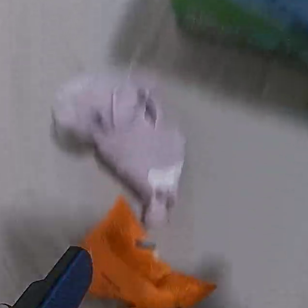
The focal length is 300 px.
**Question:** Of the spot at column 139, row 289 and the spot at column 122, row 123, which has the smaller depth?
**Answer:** spot at column 139, row 289

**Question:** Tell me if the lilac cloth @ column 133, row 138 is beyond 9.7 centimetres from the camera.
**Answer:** Yes

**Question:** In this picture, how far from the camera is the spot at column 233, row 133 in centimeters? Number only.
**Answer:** 21.5

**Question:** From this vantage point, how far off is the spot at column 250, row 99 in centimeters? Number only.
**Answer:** 21.6

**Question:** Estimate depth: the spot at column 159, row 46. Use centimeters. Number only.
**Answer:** 23.4

